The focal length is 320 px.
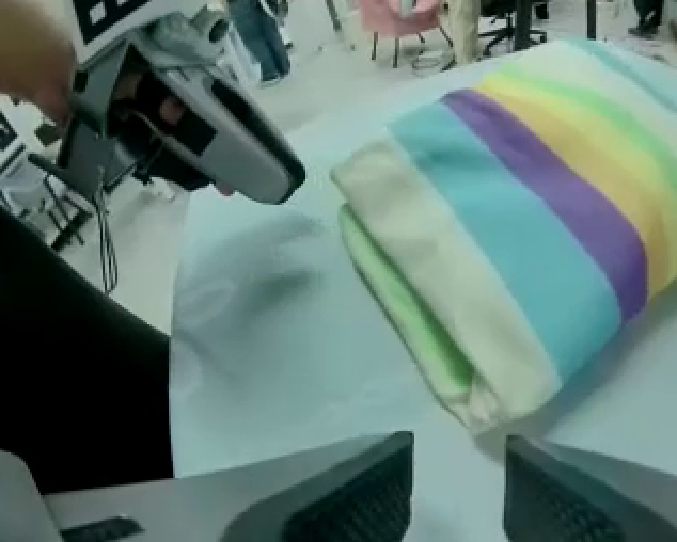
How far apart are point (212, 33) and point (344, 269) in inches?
7.02

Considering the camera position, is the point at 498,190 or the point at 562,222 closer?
the point at 562,222

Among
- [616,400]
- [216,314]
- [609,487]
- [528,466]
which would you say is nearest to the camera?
[609,487]

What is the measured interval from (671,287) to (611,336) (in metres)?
0.063

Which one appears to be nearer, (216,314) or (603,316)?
(603,316)

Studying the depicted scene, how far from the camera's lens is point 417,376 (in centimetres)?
14.8

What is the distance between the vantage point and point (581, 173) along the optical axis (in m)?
0.123

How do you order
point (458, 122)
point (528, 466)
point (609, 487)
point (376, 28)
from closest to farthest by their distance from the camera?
1. point (609, 487)
2. point (528, 466)
3. point (458, 122)
4. point (376, 28)

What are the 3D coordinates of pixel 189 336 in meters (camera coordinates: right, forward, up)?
(-0.111, 0.244, -0.046)

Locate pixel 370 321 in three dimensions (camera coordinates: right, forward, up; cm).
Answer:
(1.7, 18.0, -2.8)

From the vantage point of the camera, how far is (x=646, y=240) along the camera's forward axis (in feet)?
0.321

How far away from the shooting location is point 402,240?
161mm

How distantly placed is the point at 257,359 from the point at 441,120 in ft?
0.586

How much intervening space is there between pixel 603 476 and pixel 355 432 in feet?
0.362

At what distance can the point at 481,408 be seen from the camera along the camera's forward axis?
0.115 meters

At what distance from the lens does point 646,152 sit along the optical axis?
10.8cm

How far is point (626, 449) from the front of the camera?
0.084m

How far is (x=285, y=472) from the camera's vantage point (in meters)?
0.078

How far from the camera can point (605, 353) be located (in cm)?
11.1

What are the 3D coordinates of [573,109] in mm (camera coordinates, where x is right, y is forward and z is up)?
(123, 136, 95)

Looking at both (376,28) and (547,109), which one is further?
(376,28)

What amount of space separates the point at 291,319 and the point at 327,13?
5306mm

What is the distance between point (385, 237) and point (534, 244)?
7.8cm
